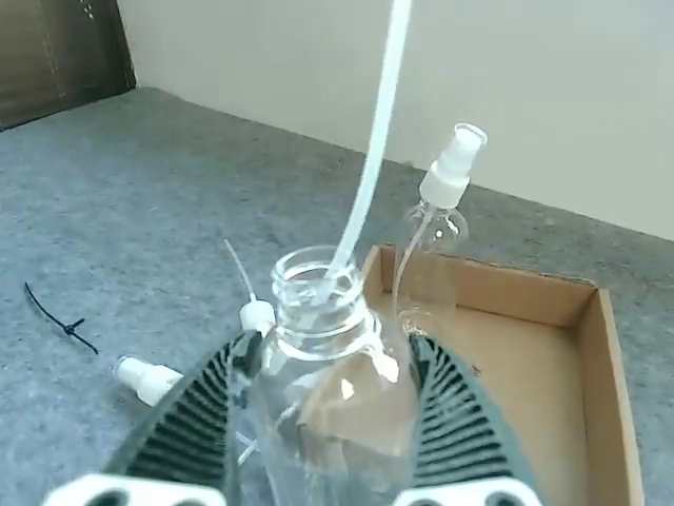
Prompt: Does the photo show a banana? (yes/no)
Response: no

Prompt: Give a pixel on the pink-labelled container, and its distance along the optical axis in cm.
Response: The camera can't see the pink-labelled container from here.

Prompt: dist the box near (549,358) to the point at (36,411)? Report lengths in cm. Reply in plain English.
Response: Straight line: 31.2 cm.

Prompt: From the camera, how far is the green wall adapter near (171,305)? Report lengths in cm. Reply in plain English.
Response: I can't spot any green wall adapter.

